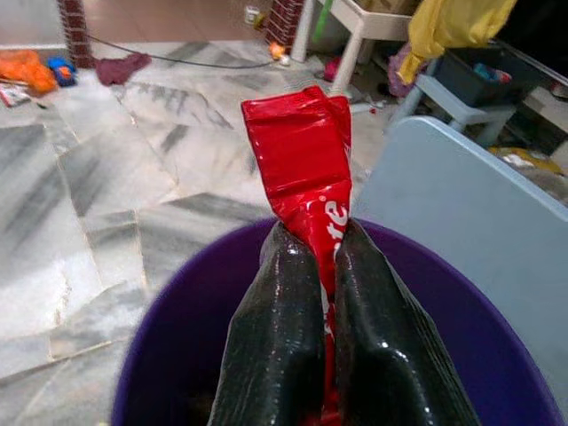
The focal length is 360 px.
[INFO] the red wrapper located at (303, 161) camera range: 9cm
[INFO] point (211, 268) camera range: 27cm
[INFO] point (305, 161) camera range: 9cm
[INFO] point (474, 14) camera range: 125cm
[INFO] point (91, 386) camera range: 72cm
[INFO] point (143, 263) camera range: 91cm
